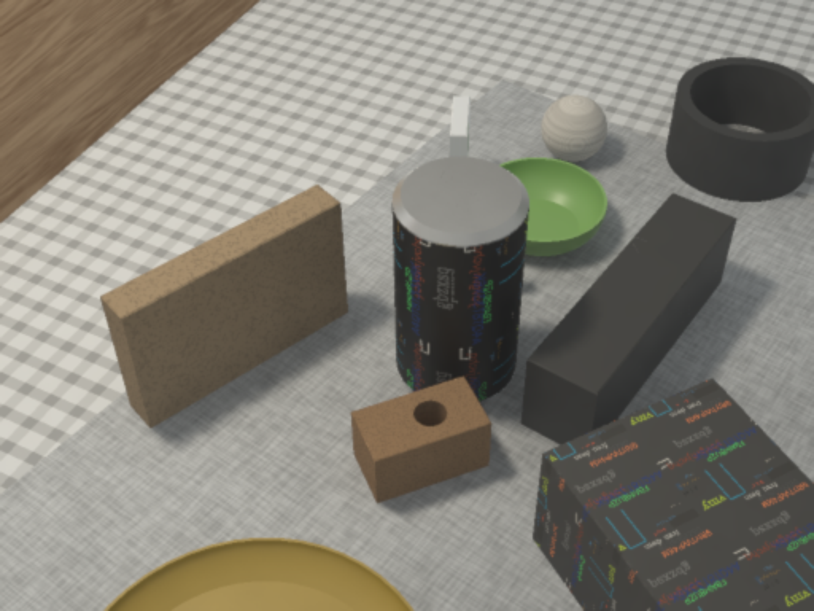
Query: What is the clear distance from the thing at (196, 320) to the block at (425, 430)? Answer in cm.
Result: 8.2
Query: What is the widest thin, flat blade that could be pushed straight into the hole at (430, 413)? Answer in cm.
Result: 1.7
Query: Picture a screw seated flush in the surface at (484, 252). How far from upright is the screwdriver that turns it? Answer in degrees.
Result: 89
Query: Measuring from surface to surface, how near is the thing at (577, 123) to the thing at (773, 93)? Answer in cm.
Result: 4.2
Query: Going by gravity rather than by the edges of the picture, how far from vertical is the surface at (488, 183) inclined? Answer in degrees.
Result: 90
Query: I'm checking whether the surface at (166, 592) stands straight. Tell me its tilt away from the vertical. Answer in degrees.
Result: 60
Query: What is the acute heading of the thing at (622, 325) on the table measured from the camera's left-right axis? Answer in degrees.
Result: 54
